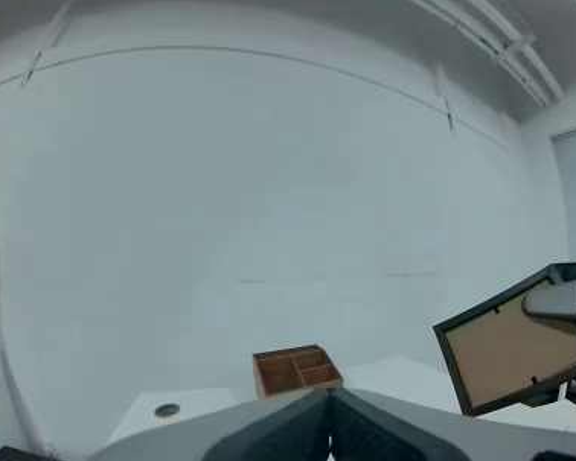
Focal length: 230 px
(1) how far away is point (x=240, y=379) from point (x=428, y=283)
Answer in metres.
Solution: 1.009 m
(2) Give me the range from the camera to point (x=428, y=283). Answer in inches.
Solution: 40.4 in
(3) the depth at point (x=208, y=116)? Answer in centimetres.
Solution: 94.8 cm
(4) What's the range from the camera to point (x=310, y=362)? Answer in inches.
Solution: 21.7 in
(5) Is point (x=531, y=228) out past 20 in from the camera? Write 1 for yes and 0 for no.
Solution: 1
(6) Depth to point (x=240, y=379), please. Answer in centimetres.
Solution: 75.5 cm
